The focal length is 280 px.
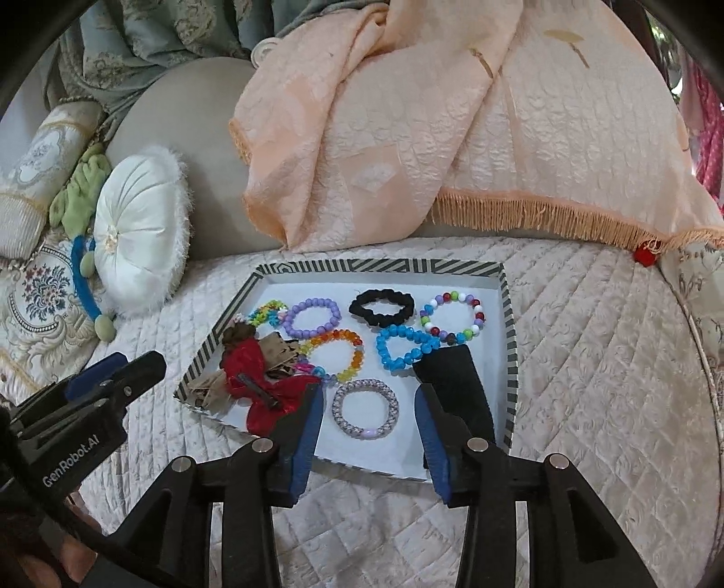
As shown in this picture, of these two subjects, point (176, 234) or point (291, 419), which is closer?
point (291, 419)

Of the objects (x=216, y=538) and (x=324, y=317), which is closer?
(x=216, y=538)

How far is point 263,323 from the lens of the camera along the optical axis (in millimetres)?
347

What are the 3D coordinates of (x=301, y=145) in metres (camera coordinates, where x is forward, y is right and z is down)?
(0.332, -0.089, -0.247)

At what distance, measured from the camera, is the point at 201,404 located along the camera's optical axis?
25.4 centimetres

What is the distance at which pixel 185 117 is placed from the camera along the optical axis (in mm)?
364

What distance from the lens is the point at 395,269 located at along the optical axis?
32.4 centimetres

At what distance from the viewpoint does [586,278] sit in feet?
0.89

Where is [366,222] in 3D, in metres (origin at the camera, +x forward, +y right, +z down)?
(0.388, 0.004, -0.142)

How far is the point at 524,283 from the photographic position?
0.959ft

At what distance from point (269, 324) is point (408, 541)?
0.940 ft

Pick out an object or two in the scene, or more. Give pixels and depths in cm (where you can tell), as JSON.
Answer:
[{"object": "round white cushion", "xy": [138, 235], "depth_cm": 38.9}, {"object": "peach fringed blanket", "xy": [453, 127], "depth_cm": 26.0}, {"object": "red bow", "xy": [265, 389], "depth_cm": 24.2}, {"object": "striped-rim tray", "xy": [510, 326], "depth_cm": 22.4}, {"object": "purple bracelet", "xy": [315, 317]}, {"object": "blue bracelet", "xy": [405, 346]}]

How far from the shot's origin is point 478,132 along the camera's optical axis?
26.2cm

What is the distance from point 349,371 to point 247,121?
0.44m

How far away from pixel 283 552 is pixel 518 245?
17.60 inches

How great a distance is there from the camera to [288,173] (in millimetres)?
359

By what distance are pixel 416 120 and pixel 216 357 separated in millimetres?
386

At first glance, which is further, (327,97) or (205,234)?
(205,234)
